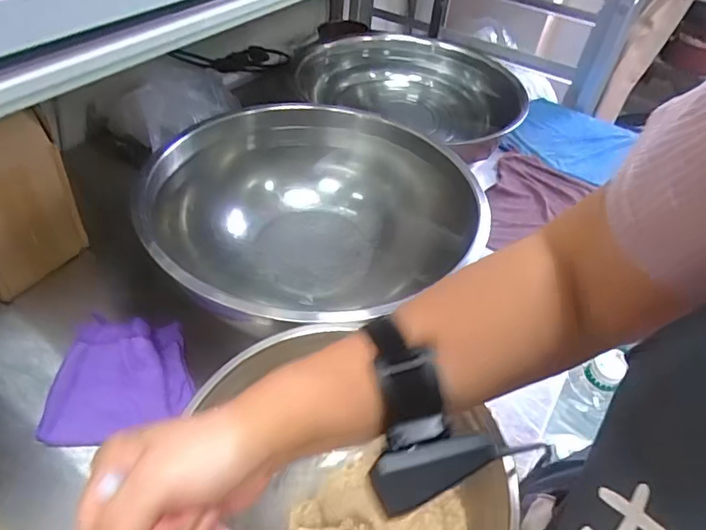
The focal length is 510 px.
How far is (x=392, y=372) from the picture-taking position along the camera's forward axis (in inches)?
11.04

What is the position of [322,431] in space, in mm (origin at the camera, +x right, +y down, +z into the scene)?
(-16, 90, 277)

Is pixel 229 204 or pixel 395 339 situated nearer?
pixel 395 339

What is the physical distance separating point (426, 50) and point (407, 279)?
0.640m

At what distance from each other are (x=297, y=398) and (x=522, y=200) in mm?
680

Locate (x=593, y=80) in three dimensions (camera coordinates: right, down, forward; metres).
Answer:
(0.520, -0.400, 1.111)

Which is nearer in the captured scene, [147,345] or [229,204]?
[147,345]

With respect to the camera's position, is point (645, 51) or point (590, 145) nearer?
point (590, 145)

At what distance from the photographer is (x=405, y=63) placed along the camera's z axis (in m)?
1.031

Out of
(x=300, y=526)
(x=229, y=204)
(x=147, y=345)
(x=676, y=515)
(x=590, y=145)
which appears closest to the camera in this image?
(x=676, y=515)

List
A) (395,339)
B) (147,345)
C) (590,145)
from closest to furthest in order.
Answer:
(395,339), (147,345), (590,145)

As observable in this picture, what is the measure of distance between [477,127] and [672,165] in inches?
28.16

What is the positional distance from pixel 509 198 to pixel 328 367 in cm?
64.5

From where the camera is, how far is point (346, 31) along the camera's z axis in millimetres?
1039

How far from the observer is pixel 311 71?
911mm

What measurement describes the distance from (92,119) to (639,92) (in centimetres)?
254.4

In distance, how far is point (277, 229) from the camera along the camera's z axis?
2.075ft

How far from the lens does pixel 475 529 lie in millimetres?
391

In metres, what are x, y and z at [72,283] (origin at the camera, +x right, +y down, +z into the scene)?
(-0.365, 0.024, 0.667)

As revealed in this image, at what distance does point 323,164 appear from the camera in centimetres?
69.0

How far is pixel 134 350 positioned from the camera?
545 mm

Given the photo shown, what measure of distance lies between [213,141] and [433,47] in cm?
58.0

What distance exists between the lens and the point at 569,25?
141.7cm
